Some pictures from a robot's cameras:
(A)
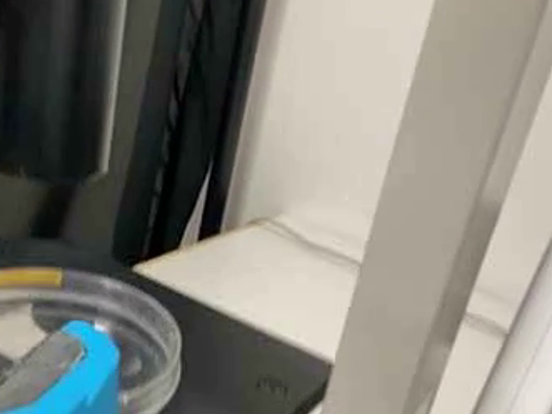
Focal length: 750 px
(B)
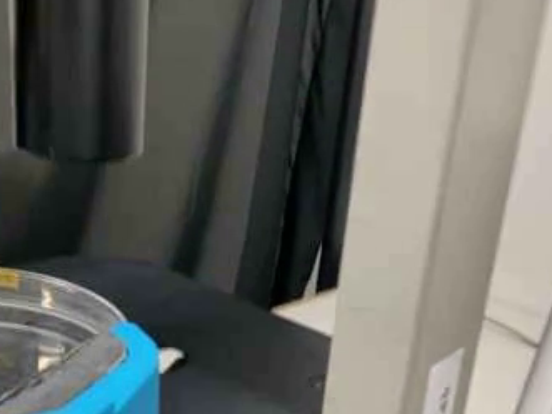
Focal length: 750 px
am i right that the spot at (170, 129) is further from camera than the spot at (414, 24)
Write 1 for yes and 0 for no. 1
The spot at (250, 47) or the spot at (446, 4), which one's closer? spot at (446, 4)
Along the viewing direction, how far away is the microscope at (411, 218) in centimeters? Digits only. 15.9
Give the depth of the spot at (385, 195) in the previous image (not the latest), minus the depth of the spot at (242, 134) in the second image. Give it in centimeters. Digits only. -84.2
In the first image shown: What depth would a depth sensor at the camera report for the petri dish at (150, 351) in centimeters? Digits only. 26.3
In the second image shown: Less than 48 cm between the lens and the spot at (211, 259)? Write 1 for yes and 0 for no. 0
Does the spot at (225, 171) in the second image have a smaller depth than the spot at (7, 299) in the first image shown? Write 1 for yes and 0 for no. 0
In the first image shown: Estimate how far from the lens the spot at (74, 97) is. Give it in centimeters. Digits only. 21.9
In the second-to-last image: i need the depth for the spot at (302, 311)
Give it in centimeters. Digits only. 76.6
